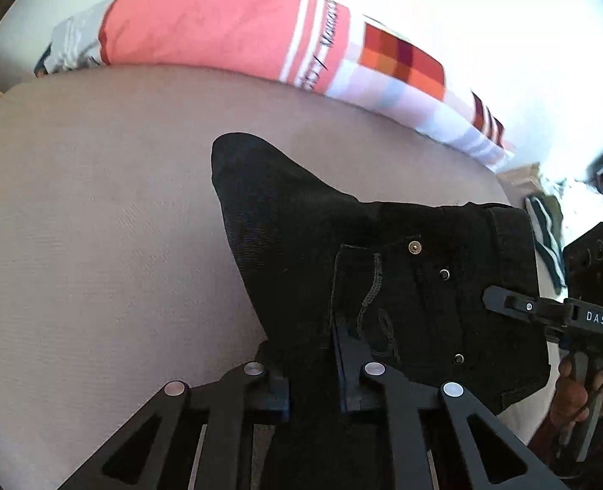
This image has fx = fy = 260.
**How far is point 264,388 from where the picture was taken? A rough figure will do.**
8 centimetres

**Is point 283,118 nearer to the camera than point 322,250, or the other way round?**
Point 322,250

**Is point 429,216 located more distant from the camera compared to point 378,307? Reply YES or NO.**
YES

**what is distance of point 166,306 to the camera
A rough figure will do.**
16 centimetres

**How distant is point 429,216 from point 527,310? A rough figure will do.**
10 centimetres

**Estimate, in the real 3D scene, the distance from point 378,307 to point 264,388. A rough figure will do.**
9 centimetres

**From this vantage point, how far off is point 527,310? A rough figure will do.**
13 centimetres

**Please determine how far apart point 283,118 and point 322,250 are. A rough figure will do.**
22 centimetres

